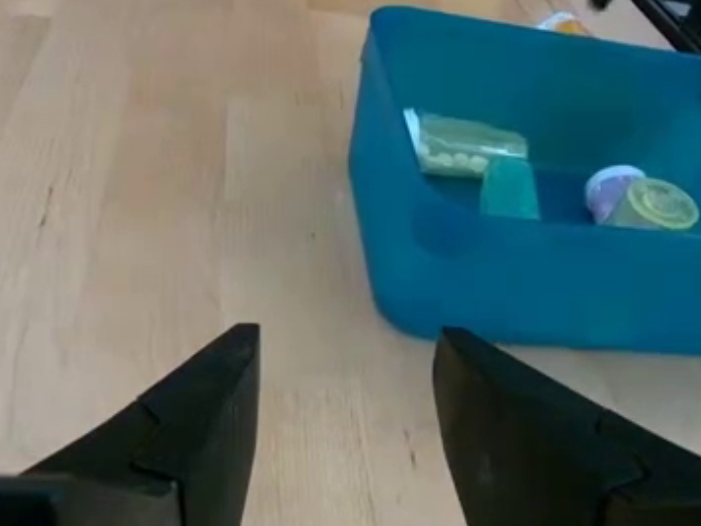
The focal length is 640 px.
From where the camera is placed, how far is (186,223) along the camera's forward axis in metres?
0.243

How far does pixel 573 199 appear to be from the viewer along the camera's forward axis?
31.8cm

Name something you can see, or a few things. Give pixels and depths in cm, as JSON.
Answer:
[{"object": "blue bin", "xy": [581, 290], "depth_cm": 21.3}]

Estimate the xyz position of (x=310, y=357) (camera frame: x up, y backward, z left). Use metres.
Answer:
(-0.032, -0.216, 0.014)

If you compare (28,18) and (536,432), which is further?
(28,18)

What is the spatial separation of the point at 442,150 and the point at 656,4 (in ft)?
1.209

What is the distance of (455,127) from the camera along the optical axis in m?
0.293

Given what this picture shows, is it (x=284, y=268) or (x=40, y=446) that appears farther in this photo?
(x=284, y=268)

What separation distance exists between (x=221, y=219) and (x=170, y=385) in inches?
6.91

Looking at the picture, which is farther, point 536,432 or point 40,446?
point 40,446

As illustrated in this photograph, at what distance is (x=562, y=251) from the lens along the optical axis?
0.195 metres

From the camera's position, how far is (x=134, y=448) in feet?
0.209

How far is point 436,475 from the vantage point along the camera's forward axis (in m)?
0.199

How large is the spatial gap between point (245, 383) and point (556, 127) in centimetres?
26.8

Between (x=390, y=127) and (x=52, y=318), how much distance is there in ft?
0.419

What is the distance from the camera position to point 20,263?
20.9 centimetres

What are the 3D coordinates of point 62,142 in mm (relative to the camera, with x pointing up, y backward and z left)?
(50, -255, 121)

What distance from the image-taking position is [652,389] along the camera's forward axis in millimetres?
247
